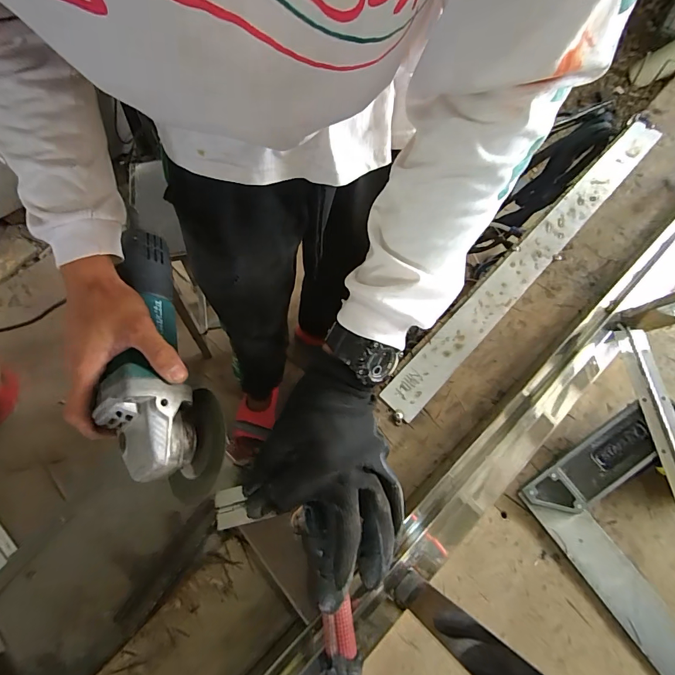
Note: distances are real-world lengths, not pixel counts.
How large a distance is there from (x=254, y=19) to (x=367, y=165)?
0.26 metres

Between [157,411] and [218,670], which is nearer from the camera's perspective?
[157,411]

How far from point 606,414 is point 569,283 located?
0.17 m

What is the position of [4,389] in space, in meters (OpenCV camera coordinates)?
(-1.035, 0.159, 1.122)

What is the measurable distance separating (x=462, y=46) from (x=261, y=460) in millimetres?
331

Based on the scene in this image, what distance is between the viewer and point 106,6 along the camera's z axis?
18.7 centimetres

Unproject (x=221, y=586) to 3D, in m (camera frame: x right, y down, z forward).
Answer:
(-0.110, 0.230, 0.373)

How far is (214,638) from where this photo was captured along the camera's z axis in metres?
0.36

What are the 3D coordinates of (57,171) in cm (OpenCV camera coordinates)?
(-24.3, -14.4, 29.8)

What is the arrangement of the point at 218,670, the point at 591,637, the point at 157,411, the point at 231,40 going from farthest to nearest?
the point at 591,637 > the point at 218,670 > the point at 157,411 > the point at 231,40

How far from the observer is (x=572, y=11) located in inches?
7.48

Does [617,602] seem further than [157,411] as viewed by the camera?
Yes

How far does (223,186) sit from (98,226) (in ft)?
0.49

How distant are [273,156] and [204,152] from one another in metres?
0.08

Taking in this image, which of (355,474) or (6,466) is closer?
(355,474)

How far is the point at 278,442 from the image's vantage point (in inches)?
13.18

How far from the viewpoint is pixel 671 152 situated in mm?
656

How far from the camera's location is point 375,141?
420mm

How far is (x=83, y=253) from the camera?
311mm

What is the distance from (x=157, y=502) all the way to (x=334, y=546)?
305mm

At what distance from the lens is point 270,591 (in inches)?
14.83

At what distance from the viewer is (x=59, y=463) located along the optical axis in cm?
105.9

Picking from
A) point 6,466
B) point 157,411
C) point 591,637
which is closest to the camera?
point 157,411
